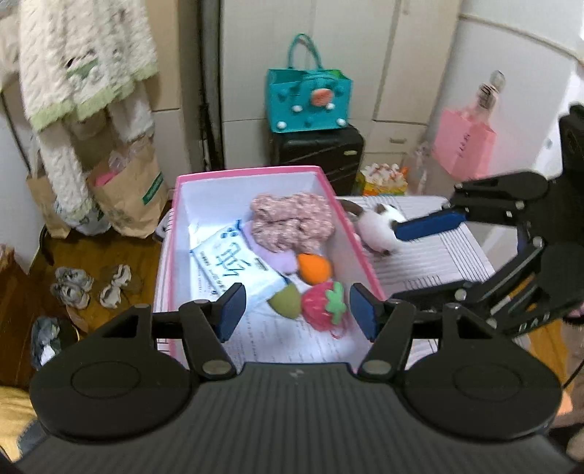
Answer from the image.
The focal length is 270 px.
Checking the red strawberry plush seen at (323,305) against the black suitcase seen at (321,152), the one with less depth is the red strawberry plush.
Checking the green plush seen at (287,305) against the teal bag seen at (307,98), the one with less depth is the green plush.
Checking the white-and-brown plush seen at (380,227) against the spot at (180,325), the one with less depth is the spot at (180,325).
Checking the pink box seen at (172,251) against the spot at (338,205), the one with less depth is the pink box seen at (172,251).
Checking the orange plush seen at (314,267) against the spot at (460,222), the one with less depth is the spot at (460,222).
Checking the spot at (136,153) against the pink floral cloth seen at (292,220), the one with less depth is the pink floral cloth seen at (292,220).
